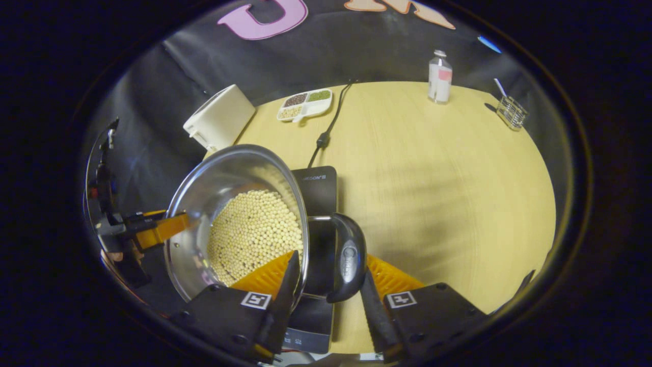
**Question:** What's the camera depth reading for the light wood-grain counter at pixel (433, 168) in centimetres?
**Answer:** 23.4

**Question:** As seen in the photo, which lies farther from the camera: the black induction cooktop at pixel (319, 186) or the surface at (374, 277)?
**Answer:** black induction cooktop at pixel (319, 186)

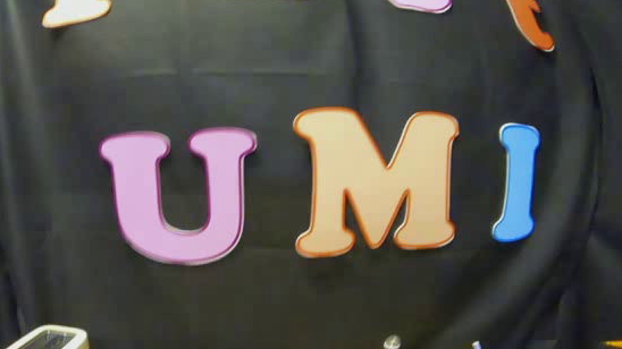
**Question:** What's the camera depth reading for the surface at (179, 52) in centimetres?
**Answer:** 68.5

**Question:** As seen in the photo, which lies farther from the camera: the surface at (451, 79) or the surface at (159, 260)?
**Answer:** surface at (451, 79)

